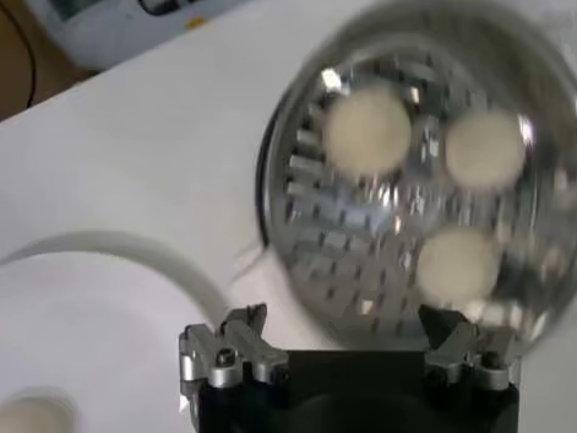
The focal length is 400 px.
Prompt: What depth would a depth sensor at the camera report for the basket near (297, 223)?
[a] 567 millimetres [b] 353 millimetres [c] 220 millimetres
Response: b

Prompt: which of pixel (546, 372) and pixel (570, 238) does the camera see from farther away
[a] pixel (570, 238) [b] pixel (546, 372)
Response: b

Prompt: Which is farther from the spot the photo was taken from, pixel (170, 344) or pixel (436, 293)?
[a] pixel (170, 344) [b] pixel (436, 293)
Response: a

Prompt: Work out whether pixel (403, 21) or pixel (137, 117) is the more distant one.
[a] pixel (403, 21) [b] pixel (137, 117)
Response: b

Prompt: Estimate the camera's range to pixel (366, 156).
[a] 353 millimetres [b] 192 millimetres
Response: a

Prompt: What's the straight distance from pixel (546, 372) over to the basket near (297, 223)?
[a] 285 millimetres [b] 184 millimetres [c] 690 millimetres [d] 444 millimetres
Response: d

